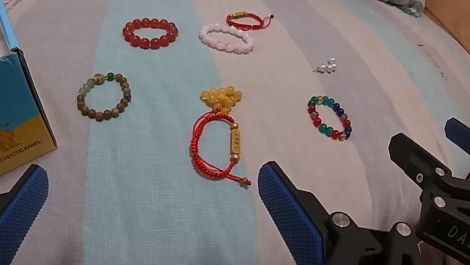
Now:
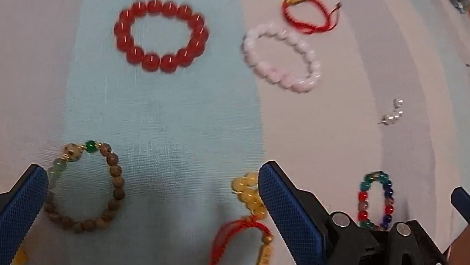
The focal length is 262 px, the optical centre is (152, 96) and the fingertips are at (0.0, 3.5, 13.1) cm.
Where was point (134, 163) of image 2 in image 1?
[137, 85]
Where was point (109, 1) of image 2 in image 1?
[119, 20]
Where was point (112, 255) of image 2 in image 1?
[122, 134]
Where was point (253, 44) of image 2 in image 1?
[205, 33]
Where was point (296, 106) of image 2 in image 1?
[240, 61]
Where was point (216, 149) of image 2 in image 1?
[188, 79]
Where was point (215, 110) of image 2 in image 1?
[185, 63]
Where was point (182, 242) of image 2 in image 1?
[171, 127]
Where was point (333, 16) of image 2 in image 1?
[266, 21]
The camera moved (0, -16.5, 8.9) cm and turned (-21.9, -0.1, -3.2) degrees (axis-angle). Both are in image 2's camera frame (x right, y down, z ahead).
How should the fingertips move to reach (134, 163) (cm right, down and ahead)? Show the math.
In image 1: (137, 85)
Lens distortion: small
With the camera's turn undone = (137, 85) rotated by (21.9, 0.1, 3.2) degrees = (140, -23)
Shift in y = -23 - 163 = -186 px
Pixels from centre = -23 - 96 = -119 px
Depth = (focal length * move down - pixels from centre * move ahead) / shift = (262 * (-16.5) - (-119) * 8.9) / (-186) = (-4323 - (-1059.1)) / (-186) = -3263.9 / (-186) = 17.5 cm
Right of the camera = (x - centre x) * depth / focal length = (134 - 152) * 17.5 / 262 = -1.2 cm
Down from the camera = (y - centre y) * depth / focal length = (163 - 96) * 17.5 / 262 = 4.5 cm
From the fingertips = (right, down, depth) - fingertips = (-1.2, 4.5, 17.5) - (0.0, 3.5, 13.1) = (-1.2, 1.0, 4.4) cm
Between the fingers? no
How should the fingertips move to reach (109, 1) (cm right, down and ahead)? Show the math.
In image 1: (119, 20)
Lens distortion: small
With the camera's turn undone = (119, 20) rotated by (21.9, 0.1, 3.2) degrees = (121, -112)
Shift in y = -112 - 1 = -113 px
Pixels from centre = -112 - 96 = -208 px
Depth = (focal length * move down - pixels from centre * move ahead) / shift = (262 * (-16.5) - (-208) * 8.9) / (-113) = (-4323 - (-1851.2)) / (-113) = -2471.8 / (-113) = 21.9 cm
Right of the camera: about -3.8 cm
Down from the camera: about -8.4 cm
From the fingertips = (right, down, depth) - fingertips = (-3.8, -8.4, 21.9) - (0.0, 3.5, 13.1) = (-3.8, -11.9, 8.8) cm
Between the fingers? no
